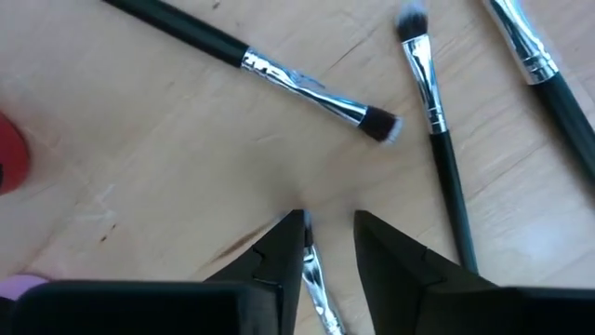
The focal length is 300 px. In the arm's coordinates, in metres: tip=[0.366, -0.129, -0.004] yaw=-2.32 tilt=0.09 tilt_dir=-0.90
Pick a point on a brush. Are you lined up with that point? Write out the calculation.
Brush: pixel (412, 19)
Spot straight below the gripper: (327, 219)
Gap right in the image: about 0.024 m
Gap up in the image: about 0.068 m
Image right, in the arm's axes = (cos(yaw), sin(yaw)) = (cos(-2.32), sin(-2.32)) = (-0.681, -0.732)
Image up, in the arm's axes = (-sin(yaw), cos(yaw)) = (0.732, -0.681)
Move = gap right * image right + gap up * image up = 0.024 * (-0.681, -0.732) + 0.068 * (0.732, -0.681) = (0.033, -0.064) m
Target = tip + move = (0.366, -0.129) + (0.033, -0.064) = (0.399, -0.193) m
Distance to move = sqrt(0.033^2 + (-0.064)^2) = 0.072 m
Lined up (within 0.02 m)? 0.072 >= 0.02, so no
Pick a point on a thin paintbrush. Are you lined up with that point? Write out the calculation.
Thin paintbrush: pixel (544, 78)
Spot straight below the gripper: (327, 219)
Gap right in the image: about 0.067 m
Gap up in the image: about 0.050 m
Image right, in the arm's axes = (cos(yaw), sin(yaw)) = (cos(-2.32), sin(-2.32)) = (-0.681, -0.732)
Image up, in the arm's axes = (-sin(yaw), cos(yaw)) = (0.732, -0.681)
Move = gap right * image right + gap up * image up = 0.067 * (-0.681, -0.732) + 0.050 * (0.732, -0.681) = (-0.009, -0.083) m
Target = tip + move = (0.366, -0.129) + (-0.009, -0.083) = (0.357, -0.212) m
Distance to move = sqrt((-0.009)^2 + (-0.083)^2) = 0.083 m
Lined up (within 0.02 m)? 0.083 >= 0.02, so no
